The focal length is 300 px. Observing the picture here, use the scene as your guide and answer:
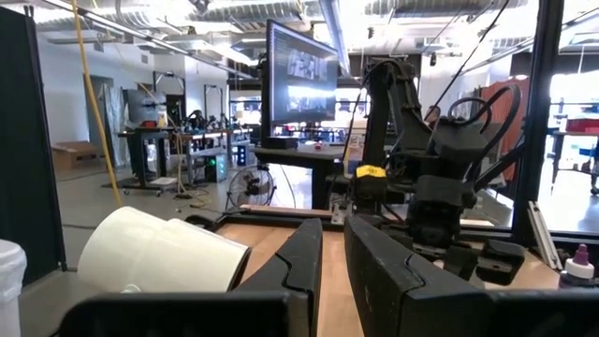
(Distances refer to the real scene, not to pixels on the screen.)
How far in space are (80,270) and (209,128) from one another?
4671 mm

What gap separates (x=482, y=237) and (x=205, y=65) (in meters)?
5.17

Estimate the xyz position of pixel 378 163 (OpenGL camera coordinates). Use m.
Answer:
(0.179, 0.020, -0.708)

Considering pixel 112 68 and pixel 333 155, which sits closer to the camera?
pixel 333 155

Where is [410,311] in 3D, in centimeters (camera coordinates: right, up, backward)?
(2.0, -2.5, -5.5)

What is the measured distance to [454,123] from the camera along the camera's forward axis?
39.3 centimetres

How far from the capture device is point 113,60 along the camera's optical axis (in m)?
4.87

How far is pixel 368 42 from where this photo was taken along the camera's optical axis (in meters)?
5.00

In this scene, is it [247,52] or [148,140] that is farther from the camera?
[247,52]

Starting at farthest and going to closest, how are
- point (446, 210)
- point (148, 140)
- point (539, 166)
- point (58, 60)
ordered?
point (58, 60), point (148, 140), point (539, 166), point (446, 210)

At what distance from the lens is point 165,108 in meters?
4.30

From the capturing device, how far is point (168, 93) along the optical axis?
4.74 metres

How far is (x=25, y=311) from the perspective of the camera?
175.3 centimetres

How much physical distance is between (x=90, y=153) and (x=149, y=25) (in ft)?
7.59

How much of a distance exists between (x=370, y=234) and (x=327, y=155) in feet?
3.73

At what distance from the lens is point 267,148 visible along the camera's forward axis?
4.586 feet

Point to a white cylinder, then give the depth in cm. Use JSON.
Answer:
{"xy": [159, 253], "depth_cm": 30.5}

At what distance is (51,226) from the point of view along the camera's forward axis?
211.0cm
